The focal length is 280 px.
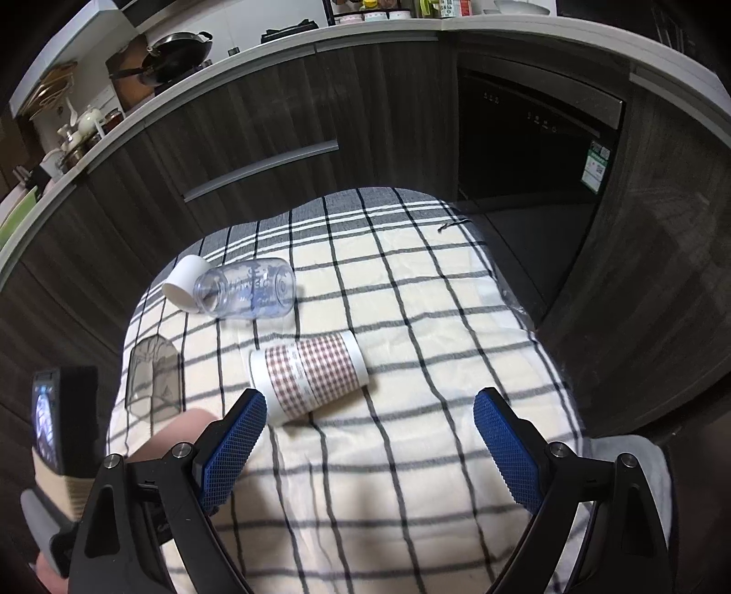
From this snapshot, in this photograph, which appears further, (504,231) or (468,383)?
(504,231)

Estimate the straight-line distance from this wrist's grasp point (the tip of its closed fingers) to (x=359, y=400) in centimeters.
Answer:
12.9

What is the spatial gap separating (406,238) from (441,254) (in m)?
0.06

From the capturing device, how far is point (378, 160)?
2.776 ft

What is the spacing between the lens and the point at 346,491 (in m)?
0.20

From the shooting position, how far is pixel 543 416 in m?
0.21

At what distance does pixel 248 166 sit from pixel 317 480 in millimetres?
918

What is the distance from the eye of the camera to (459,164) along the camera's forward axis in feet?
2.80

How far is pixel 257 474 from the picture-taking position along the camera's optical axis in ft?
0.71

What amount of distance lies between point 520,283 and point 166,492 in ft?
2.65

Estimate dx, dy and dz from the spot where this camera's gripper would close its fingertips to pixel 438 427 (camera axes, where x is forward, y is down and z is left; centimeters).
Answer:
(9.5, 6.2, -5.8)

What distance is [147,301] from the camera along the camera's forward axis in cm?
39.2

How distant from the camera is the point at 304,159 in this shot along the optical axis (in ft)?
2.63

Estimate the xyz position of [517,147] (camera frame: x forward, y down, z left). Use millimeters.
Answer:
(488, -376, -333)

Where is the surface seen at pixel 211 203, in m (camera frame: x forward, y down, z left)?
(0.840, -0.399, 0.573)

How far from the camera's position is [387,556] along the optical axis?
0.16m

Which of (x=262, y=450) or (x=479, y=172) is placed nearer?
(x=262, y=450)

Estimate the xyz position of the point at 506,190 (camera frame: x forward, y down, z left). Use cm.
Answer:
(61.8, -32.1, -35.4)

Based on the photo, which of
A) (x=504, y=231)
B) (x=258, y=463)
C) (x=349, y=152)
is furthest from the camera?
(x=349, y=152)

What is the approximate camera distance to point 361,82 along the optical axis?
2.020 feet

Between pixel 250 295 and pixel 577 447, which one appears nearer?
pixel 577 447

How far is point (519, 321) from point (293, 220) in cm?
36.9

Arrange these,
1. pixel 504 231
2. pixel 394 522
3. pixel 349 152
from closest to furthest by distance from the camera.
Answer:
pixel 394 522
pixel 504 231
pixel 349 152

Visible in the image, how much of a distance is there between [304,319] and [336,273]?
0.245 ft

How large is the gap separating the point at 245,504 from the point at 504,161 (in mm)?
810

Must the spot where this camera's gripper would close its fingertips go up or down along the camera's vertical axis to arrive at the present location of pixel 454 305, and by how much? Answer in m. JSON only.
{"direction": "up", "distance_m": 0.045}

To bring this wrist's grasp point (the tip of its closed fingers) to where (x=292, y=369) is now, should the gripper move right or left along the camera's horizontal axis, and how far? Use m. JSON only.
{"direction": "left", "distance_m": 0.062}
